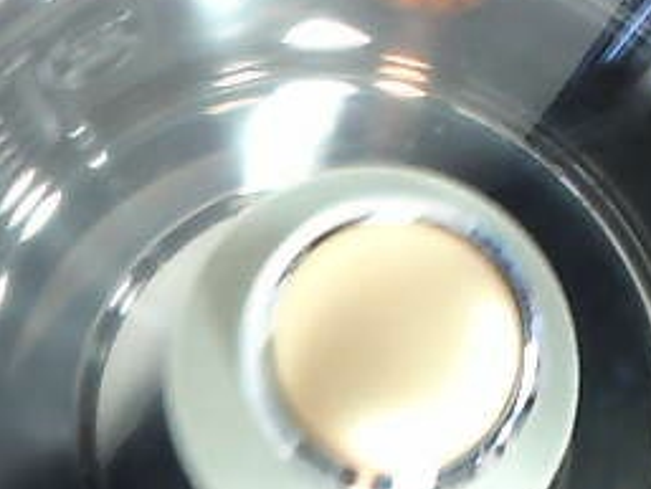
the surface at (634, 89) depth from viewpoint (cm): 27.6
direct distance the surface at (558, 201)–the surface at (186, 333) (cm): 15.2
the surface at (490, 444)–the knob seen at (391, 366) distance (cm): 2.0
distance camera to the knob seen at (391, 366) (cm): 17.3
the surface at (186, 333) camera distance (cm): 19.8
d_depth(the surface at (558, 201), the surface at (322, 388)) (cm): 14.5
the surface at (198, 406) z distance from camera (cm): 19.5
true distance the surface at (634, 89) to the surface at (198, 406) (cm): 14.1
